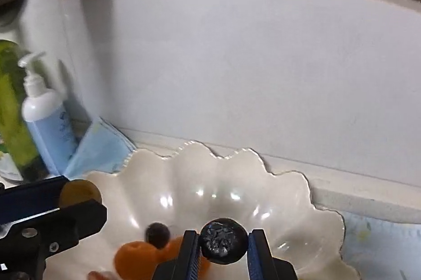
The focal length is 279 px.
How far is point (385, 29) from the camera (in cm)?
18.6
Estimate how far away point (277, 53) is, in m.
0.236
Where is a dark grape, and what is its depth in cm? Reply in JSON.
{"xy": [157, 235], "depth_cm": 27.0}
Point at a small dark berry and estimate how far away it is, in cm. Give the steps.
Location: (224, 241)
Opposite edges: (224, 217), (224, 265)
Size in pixels = 265 - 217 = 48 px
Actual size: about 2.1 cm
Distance from the camera = focal length * actual size / size in pixels = 279 * 2.1 / 48 = 12.2 cm
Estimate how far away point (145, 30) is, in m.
0.258
